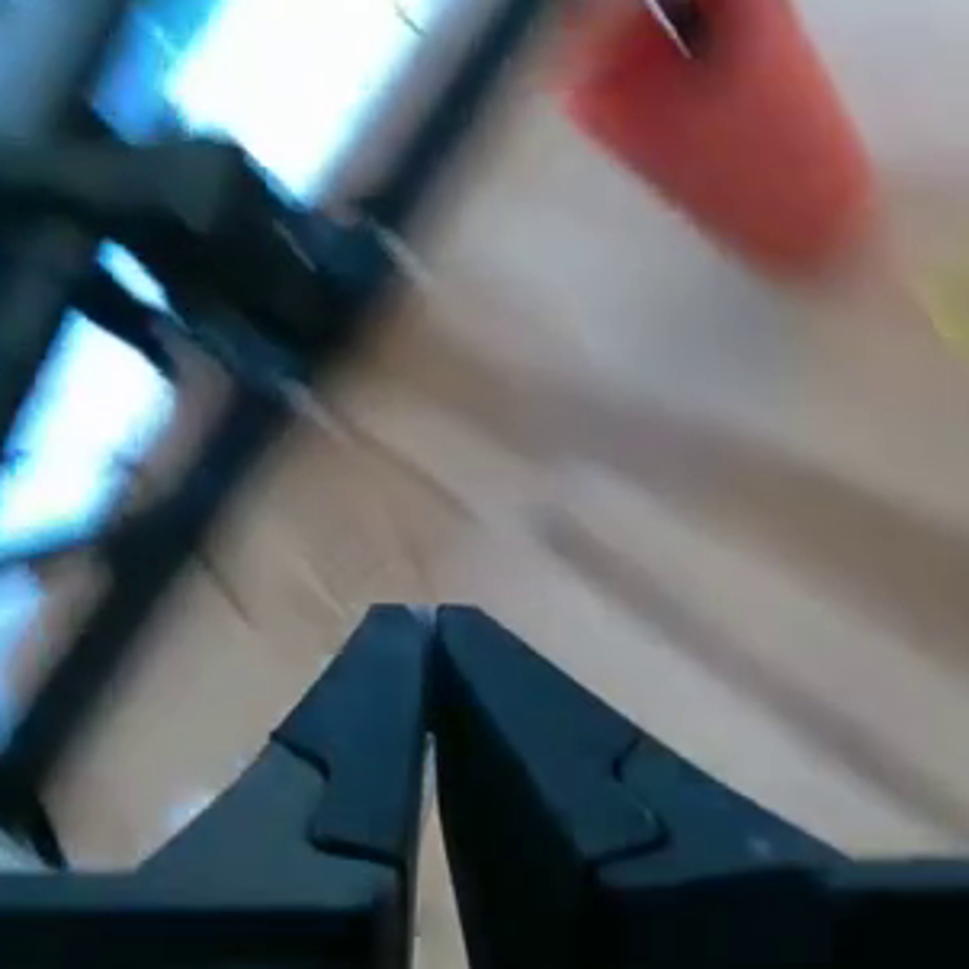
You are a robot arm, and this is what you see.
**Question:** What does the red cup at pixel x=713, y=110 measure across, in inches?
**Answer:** Best guess: 2.9 in.

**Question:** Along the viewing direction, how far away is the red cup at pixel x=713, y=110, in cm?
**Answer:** 34.6 cm from the camera.

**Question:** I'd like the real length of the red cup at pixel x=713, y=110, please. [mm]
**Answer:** 111 mm or so.

